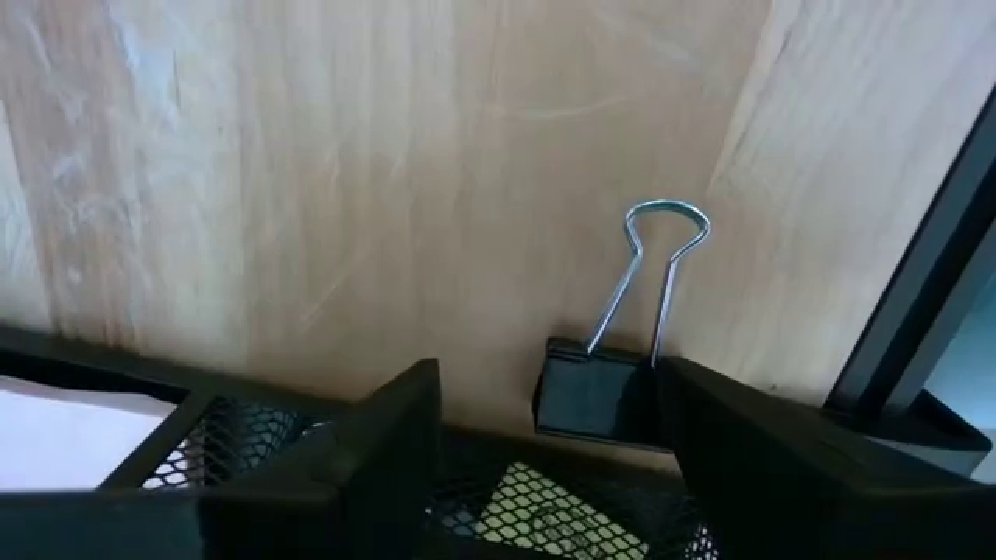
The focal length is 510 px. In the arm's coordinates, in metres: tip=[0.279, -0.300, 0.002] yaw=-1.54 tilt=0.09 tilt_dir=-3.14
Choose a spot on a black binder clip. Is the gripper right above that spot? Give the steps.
Black binder clip: pixel (596, 397)
Spot straight below the gripper: (548, 372)
Offset right in the image ≈ 0.010 m
Offset up in the image ≈ -0.005 m
Image right, in the arm's axes = (cos(yaw), sin(yaw)) = (cos(-1.54), sin(-1.54)) = (0.031, -1.000)
Image up, in the arm's axes = (-sin(yaw), cos(yaw)) = (1.000, 0.031)
Move = offset right × image right + offset up × image up = 0.010 × (0.031, -1.000) + (-0.005) × (1.000, 0.031) = (-0.005, -0.010) m
New position = tip + move = (0.279, -0.300) + (-0.005, -0.010) = (0.274, -0.310) m
Length of the move = √((-0.005)² + (-0.010)²) = 0.011 m
Lined up (within 0.02 m)? 0.011 < 0.02, so yes
